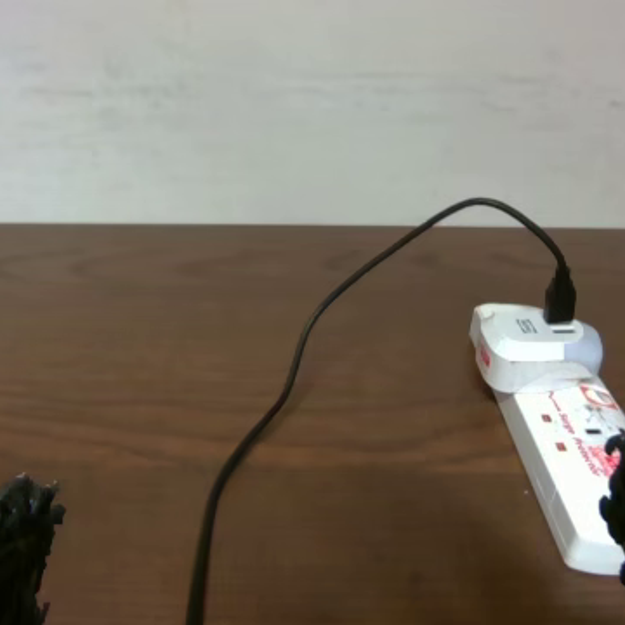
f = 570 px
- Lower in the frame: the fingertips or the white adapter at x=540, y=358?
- The fingertips.
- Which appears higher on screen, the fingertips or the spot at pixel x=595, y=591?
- The fingertips.
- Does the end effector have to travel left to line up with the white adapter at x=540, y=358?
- No.
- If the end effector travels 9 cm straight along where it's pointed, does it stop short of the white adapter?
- Yes.
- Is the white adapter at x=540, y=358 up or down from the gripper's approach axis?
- Down.
